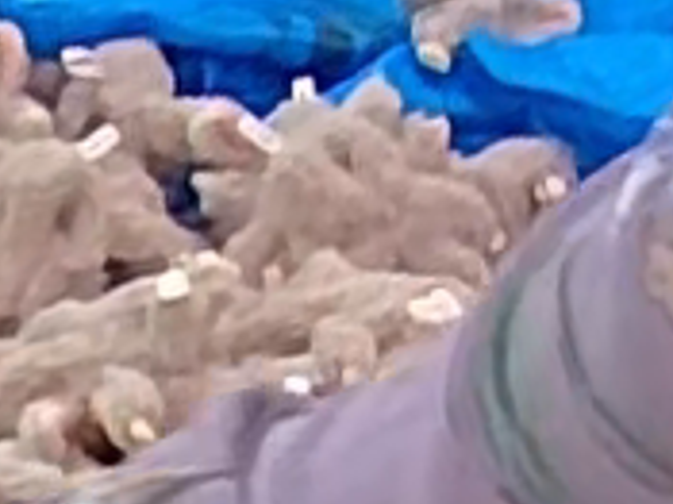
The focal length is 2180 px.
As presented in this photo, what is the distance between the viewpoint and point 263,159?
49.40 inches

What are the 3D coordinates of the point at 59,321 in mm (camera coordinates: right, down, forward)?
(-138, 34, 1084)

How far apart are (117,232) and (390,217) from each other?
0.532 ft

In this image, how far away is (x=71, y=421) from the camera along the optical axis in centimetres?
105.3

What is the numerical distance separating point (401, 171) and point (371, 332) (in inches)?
5.53

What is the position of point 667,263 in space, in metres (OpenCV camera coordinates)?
(0.049, 0.002, 0.323)

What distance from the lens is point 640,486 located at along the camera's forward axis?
0.323 metres

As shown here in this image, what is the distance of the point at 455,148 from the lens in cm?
125.2

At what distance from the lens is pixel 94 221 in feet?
3.965

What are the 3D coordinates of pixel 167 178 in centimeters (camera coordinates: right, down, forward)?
(-10.0, -4.3, 129.3)

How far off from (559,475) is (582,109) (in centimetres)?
88.0

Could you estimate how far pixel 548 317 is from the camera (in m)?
0.340

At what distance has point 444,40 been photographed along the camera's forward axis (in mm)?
1293

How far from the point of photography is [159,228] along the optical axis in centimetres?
124.7

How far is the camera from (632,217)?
33.2cm
